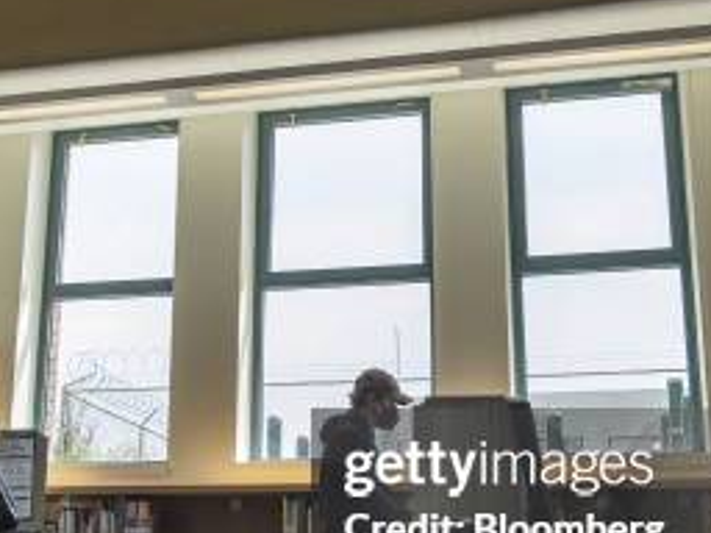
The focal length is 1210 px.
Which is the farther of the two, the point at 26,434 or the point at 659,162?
the point at 659,162

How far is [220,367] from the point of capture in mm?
7356

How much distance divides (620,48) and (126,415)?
3628mm

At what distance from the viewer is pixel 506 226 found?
7550mm

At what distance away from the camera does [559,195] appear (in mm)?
7757

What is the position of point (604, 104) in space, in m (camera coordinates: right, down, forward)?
(1.53, -1.02, 8.02)

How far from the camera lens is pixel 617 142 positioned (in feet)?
25.9

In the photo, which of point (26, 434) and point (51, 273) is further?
point (51, 273)

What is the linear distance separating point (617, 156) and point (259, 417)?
2734mm

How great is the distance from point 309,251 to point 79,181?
1739 mm

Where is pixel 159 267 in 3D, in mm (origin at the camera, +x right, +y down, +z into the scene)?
(-1275, 8, 7850)

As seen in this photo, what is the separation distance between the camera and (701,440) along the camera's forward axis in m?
7.05

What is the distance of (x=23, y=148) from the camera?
26.6 ft

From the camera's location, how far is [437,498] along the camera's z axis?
17.2ft

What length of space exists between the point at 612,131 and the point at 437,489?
343 centimetres

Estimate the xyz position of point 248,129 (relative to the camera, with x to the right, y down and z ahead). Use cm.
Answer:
(-70, -90, 796)

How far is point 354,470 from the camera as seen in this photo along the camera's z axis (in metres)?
5.07

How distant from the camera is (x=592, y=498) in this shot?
6.53 metres

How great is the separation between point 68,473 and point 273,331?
1565mm

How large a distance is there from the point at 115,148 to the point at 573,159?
120 inches
